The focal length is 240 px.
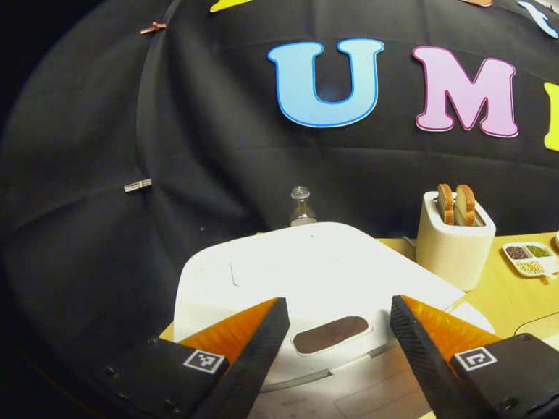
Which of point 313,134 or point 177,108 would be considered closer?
point 313,134

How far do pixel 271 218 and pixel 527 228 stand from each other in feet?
2.999

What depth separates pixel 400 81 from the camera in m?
0.463

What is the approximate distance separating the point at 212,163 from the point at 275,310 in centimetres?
66.4

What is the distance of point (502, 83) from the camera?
0.325 meters

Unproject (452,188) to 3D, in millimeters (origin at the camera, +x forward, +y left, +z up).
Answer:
(517, -484, 68)

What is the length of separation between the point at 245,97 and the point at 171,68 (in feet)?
1.222

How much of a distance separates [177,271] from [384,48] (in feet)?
3.658

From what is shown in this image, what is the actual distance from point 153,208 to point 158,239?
130mm

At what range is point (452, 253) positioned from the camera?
0.295 metres

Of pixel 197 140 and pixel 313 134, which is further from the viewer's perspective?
pixel 197 140

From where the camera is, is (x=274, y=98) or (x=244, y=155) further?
(x=244, y=155)

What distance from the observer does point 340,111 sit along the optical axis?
54.7cm

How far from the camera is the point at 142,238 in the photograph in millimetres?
723

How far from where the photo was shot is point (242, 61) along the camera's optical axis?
1.852 ft

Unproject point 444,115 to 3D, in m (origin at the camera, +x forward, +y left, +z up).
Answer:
(0.451, -0.425, 0.292)

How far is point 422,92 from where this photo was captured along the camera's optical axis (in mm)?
453

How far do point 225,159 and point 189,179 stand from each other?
0.558 feet

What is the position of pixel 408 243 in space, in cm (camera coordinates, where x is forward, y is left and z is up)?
(55.5, -34.6, -11.0)

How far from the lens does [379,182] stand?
23.19 inches

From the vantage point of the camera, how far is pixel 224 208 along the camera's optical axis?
770mm
